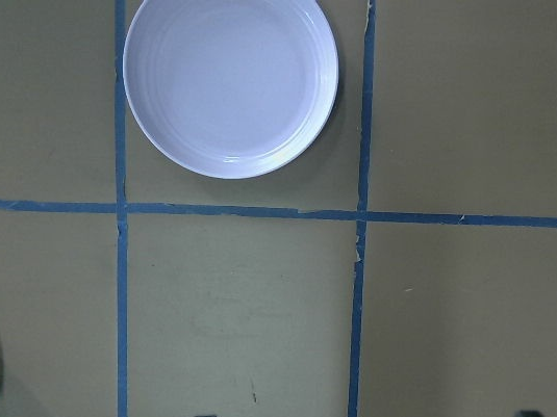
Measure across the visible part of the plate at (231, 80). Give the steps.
Physical size: about 19.6 cm
Opposite edges: (126, 89), (335, 89)
Size in the image = 335 - 126 = 209 px
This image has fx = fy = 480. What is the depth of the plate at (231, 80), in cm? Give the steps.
Depth = focal length * physical size / size in the image = 480 * 19.6 / 209 = 45.0 cm
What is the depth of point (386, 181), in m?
0.486
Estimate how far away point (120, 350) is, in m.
0.505
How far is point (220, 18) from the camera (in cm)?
46.5
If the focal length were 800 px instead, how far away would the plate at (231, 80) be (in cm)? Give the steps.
Depth = focal length * physical size / size in the image = 800 * 19.6 / 209 = 75.0 cm
